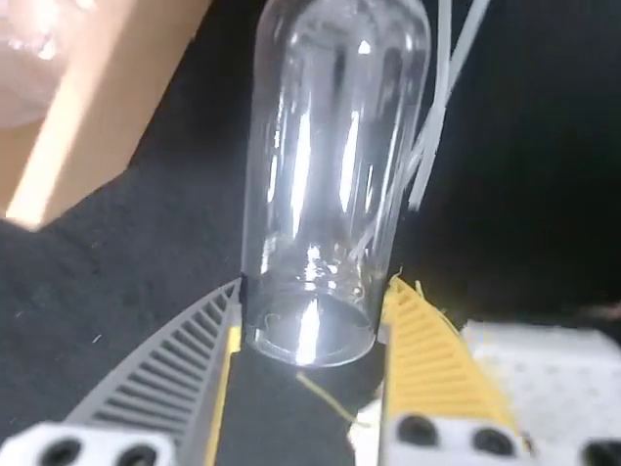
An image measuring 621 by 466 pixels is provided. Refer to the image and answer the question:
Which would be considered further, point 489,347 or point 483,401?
point 489,347

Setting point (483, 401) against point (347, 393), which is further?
point (347, 393)

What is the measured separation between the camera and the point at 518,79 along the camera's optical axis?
0.137 m

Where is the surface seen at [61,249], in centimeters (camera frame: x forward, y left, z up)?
(16.5, 9.4, -0.6)

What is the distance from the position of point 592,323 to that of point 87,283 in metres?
0.189

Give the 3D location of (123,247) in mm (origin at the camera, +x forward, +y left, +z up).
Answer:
(164, 69, -5)

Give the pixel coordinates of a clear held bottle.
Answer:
(331, 164)

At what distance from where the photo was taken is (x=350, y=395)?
18.0 centimetres

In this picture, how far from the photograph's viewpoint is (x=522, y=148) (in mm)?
143

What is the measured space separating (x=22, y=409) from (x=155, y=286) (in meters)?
0.093

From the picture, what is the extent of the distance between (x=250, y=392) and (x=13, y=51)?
0.150 m

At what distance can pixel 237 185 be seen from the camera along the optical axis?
15.3 cm

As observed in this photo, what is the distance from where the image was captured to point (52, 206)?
0.105 m

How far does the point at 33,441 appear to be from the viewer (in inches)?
2.78

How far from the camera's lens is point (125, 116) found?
4.76 inches

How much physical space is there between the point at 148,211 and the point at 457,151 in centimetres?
10.8

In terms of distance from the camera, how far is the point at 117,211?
15.8cm
